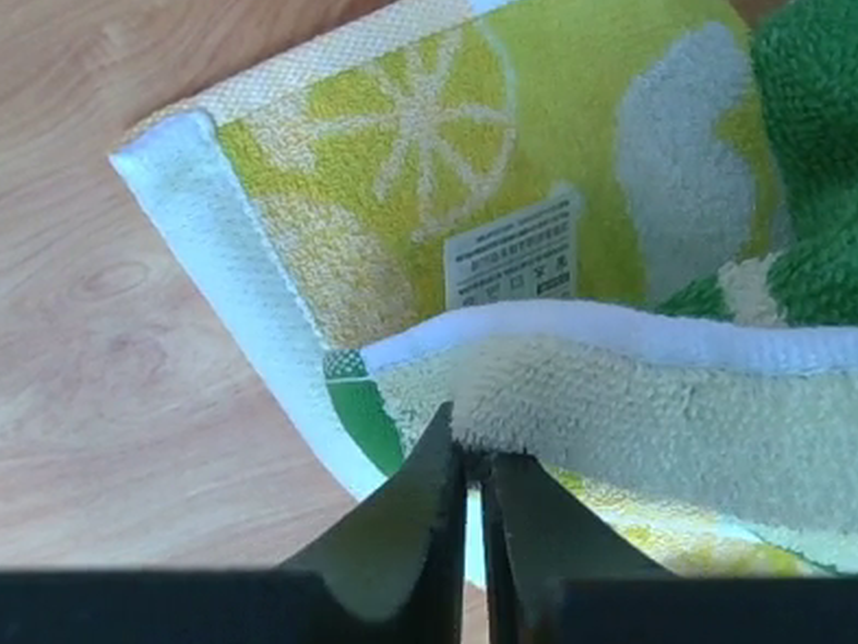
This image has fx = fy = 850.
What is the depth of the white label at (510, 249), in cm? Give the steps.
Physical size ≈ 2.6 cm
Endpoints: (443, 256), (574, 243)
Size in the image = √((574 - 443)² + (256 - 243)²) = 132 px
Distance from the camera = focal length × physical size / size in the image = 850 × 2.6 / 132 = 16.7 cm
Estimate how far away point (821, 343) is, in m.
0.113
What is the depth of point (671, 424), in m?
0.118
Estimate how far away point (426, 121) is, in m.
0.162
